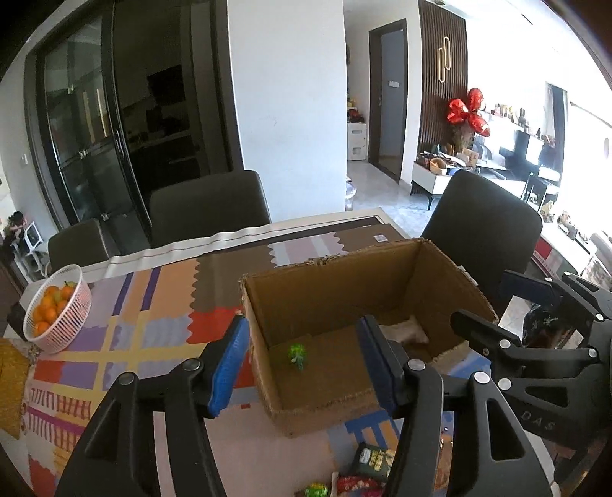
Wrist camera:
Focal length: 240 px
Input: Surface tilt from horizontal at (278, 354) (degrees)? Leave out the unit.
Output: 6
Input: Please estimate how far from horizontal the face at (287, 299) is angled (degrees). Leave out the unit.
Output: 89
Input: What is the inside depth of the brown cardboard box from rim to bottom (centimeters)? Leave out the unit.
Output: 14.4
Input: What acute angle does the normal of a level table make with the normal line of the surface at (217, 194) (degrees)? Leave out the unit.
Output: 60
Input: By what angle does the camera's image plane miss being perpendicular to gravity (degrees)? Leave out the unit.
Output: 53
